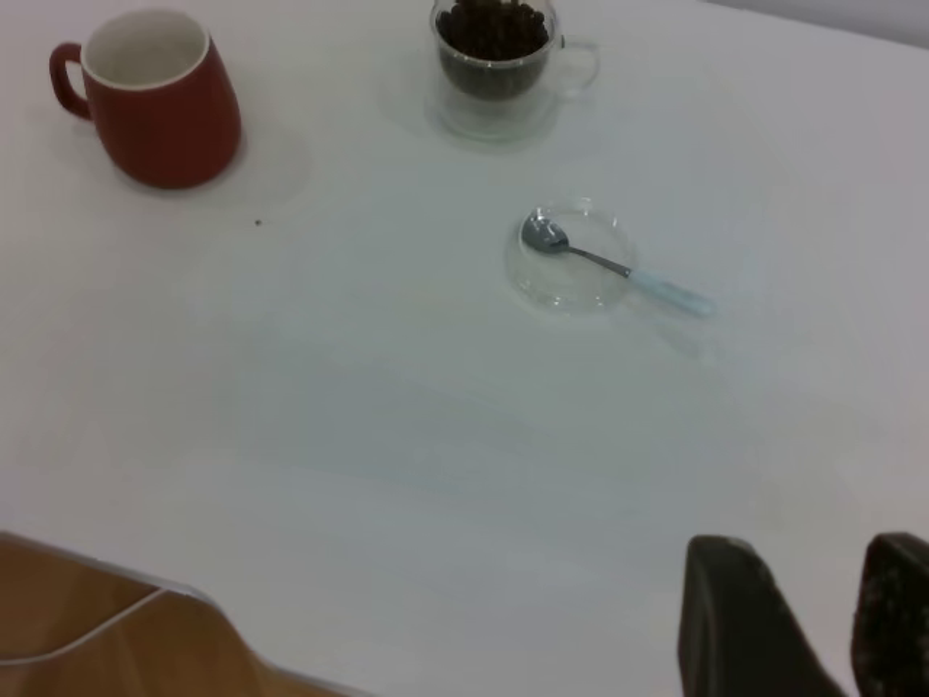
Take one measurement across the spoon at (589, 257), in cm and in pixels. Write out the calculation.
Actual span: about 13.1 cm
Endpoints: (523, 224), (704, 316)
Span in the image = sqrt((704 - 523)^2 + (316 - 224)^2) = 203 px
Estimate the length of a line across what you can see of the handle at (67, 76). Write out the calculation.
Actual span: about 4.9 cm
Endpoints: (62, 43), (73, 114)
Span in the image = sqrt((73 - 62)^2 + (114 - 43)^2) = 72 px
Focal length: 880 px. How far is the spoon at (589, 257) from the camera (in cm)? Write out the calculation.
Distance from the camera = focal length * actual span / span in the image = 880 * 13.1 / 203 = 56.8 cm
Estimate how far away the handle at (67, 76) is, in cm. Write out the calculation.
Distance from the camera = focal length * actual span / span in the image = 880 * 4.9 / 72 = 59.9 cm
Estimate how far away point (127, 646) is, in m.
1.150
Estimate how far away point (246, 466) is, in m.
0.495
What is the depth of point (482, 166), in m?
0.614
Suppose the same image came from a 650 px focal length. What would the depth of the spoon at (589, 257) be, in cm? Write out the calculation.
Distance from the camera = focal length * actual span / span in the image = 650 * 13.1 / 203 = 41.9 cm
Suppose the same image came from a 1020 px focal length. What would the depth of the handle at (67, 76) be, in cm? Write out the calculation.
Distance from the camera = focal length * actual span / span in the image = 1020 * 4.9 / 72 = 69.4 cm
